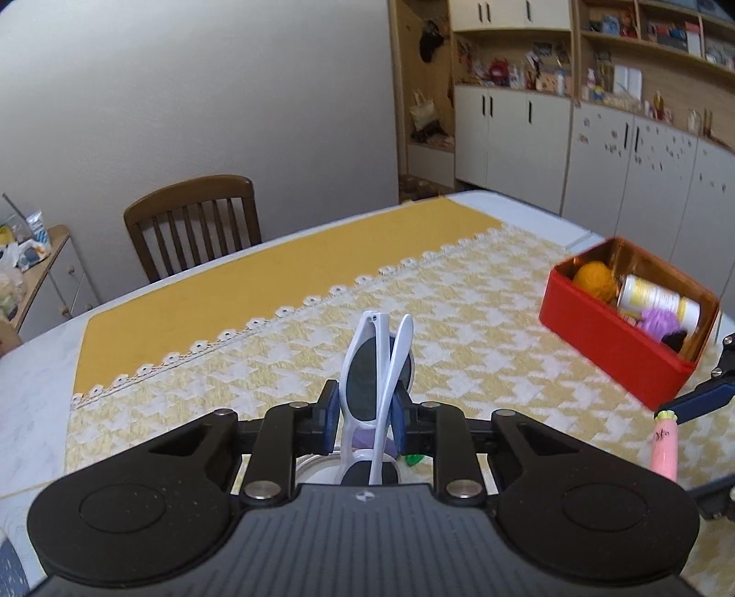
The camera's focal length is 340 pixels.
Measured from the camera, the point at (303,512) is 5.5 cm away.
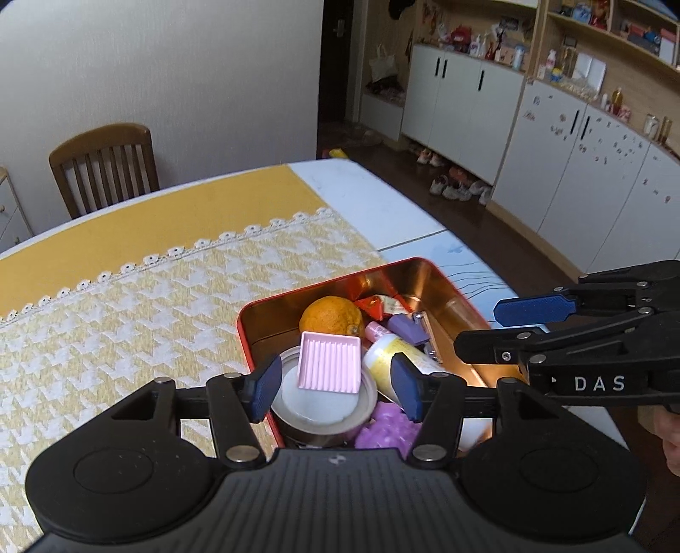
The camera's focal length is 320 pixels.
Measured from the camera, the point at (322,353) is 22.2 cm away.
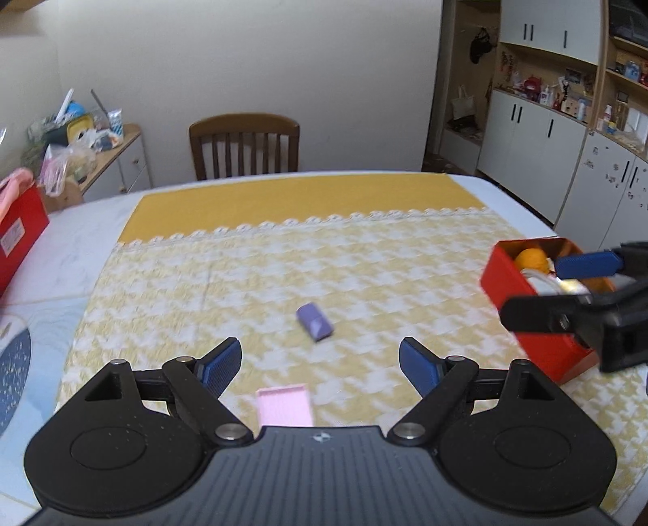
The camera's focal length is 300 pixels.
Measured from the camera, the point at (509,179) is 209.9 cm away.
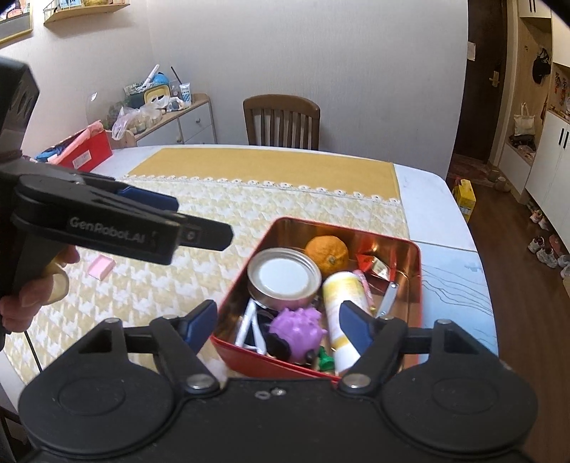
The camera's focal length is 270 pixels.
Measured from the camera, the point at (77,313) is 29.8 cm away.
